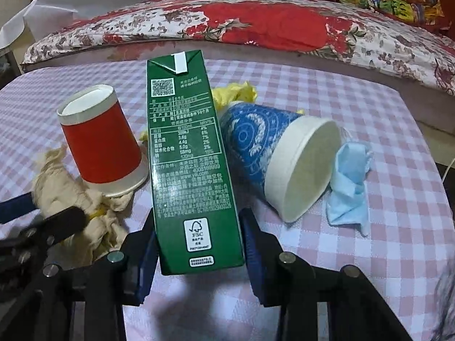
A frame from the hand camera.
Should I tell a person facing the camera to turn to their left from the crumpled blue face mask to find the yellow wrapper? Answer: No
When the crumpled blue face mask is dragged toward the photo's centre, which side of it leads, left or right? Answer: Left
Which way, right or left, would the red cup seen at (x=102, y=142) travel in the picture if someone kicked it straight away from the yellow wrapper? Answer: Left
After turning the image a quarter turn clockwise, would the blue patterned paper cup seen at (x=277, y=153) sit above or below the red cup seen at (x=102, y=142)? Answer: Below
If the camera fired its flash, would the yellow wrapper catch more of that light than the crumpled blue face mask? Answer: No
